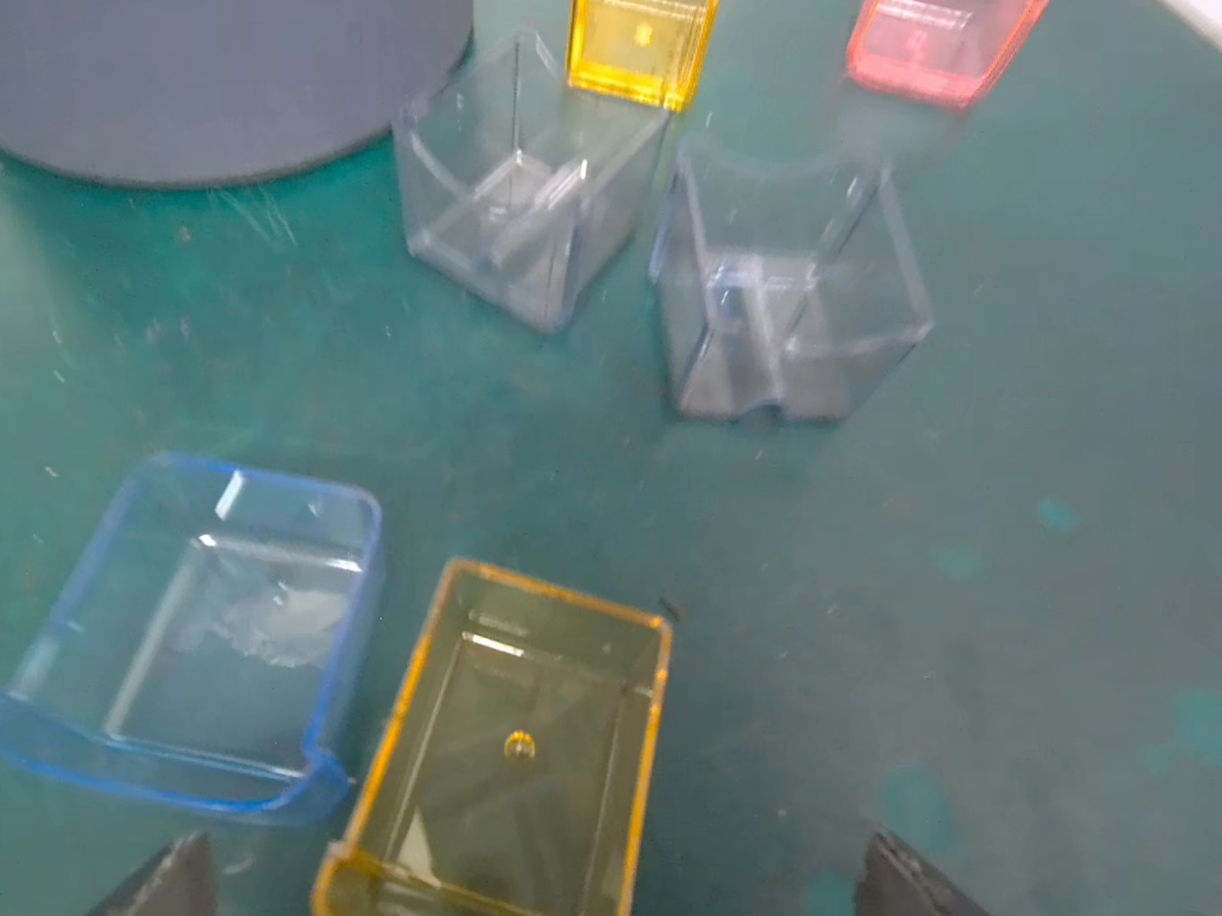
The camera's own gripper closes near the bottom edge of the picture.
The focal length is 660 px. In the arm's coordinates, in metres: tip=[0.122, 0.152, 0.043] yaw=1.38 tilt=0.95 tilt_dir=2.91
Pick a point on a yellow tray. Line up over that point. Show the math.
Yellow tray: at (480, 864)
Where the gripper would land: (522, 875)
Offset right in the picture ≈ -0.008 m
Offset up in the picture ≈ 0.001 m
Picture right, in the arm's axes = (cos(yaw), sin(yaw)) = (cos(1.38), sin(1.38)) = (0.190, 0.982)
Picture up, in the arm's axes = (-sin(yaw), cos(yaw)) = (-0.982, 0.190)
Move = offset right × picture right + offset up × picture up = -0.008 × (0.190, 0.982) + 0.001 × (-0.982, 0.190) = (-0.003, -0.008) m
New position = tip + move = (0.122, 0.152) + (-0.003, -0.008) = (0.119, 0.144) m
Length of the move = √((-0.003)² + (-0.008)²) = 0.009 m
Already lined up (within 0.02 m)? 0.009 < 0.02, so yes
